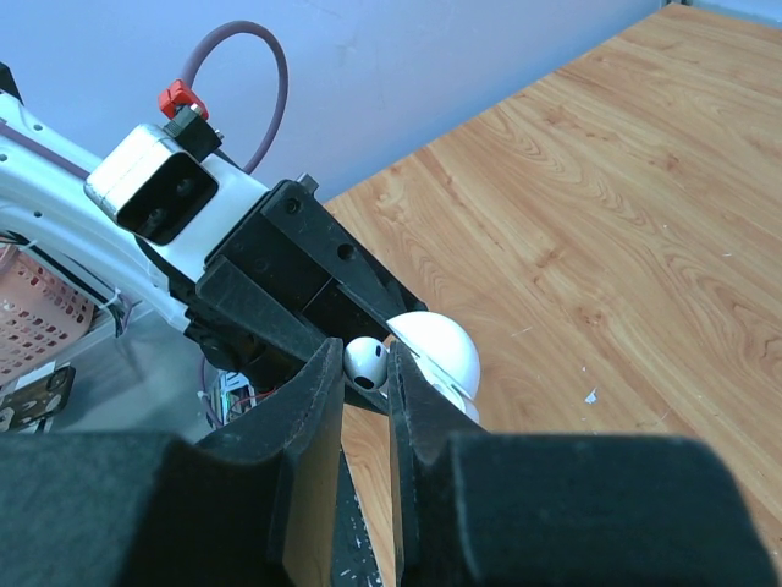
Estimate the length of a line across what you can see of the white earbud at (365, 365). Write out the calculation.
Physical size ≈ 1.5 cm
Edge pixels: (365, 336), (365, 389)
Size in the image = 389 - 336 = 53 px
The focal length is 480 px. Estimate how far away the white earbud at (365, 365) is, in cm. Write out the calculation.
Depth = focal length · physical size / size in the image = 480 · 1.5 / 53 = 13.6 cm
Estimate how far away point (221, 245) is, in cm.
22.7
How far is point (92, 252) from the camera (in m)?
0.400
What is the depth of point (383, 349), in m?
0.141
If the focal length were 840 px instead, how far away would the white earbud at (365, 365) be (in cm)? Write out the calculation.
Depth = focal length · physical size / size in the image = 840 · 1.5 / 53 = 23.8 cm
